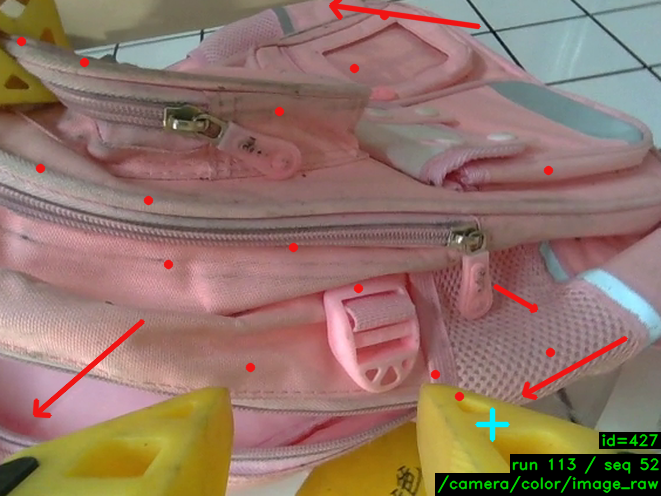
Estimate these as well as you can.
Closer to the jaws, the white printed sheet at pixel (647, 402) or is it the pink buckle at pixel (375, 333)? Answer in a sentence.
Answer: Go with the pink buckle.
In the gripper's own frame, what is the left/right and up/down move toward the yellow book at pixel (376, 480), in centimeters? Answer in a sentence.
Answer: Adjust 2.7 centimetres to the right and 11.7 centimetres down.
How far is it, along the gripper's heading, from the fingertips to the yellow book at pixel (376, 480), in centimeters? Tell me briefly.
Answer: The yellow book at pixel (376, 480): 6.9 centimetres.
